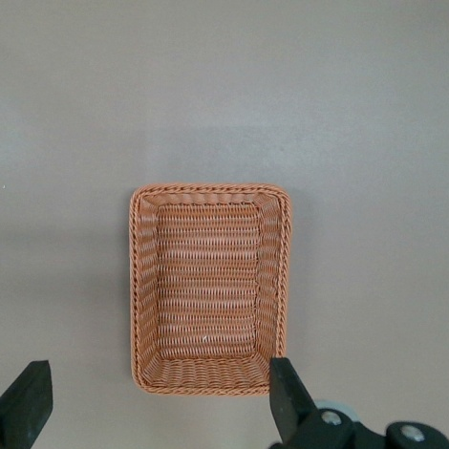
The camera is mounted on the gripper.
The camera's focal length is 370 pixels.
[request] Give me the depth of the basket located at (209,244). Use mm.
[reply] Looks like 615 millimeters.
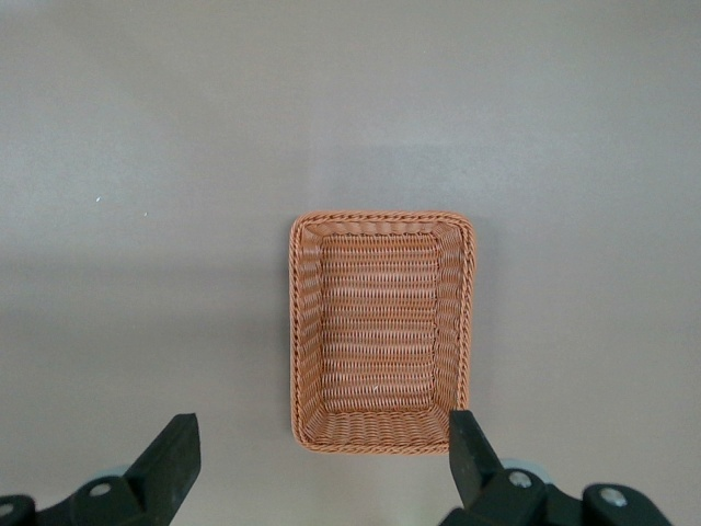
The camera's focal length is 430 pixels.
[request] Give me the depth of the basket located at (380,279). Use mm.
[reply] Looks like 615 millimeters.
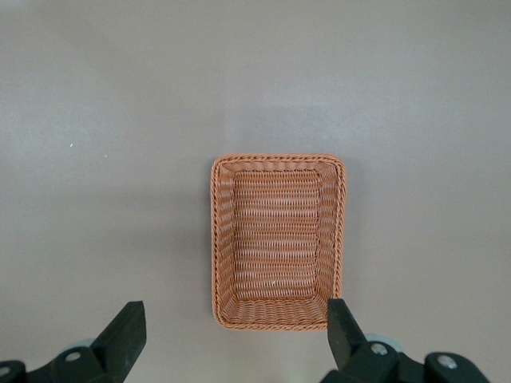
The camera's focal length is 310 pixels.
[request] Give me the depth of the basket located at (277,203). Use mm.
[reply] Looks like 615 millimeters.
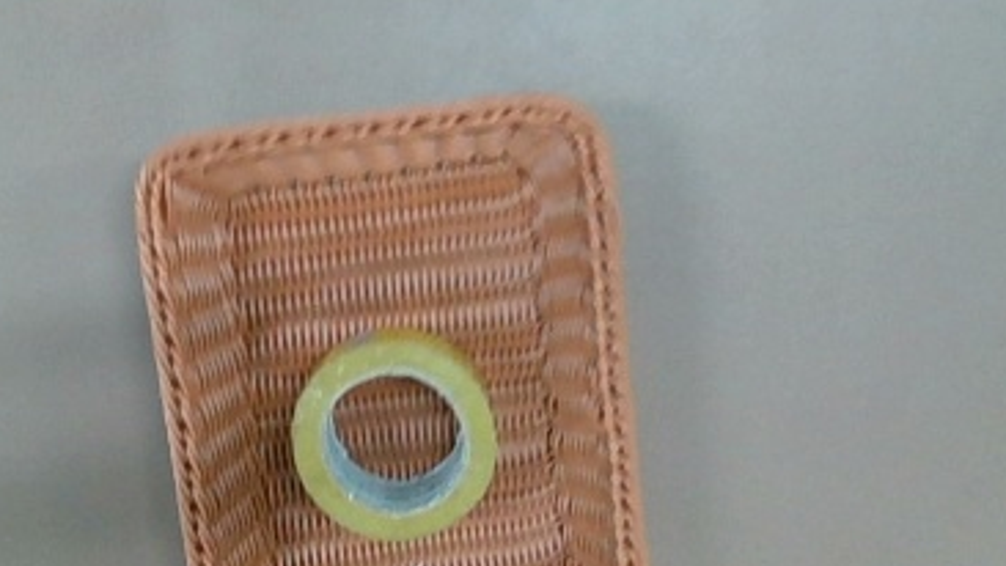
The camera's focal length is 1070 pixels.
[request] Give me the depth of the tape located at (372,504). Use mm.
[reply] Looks like 580 millimeters.
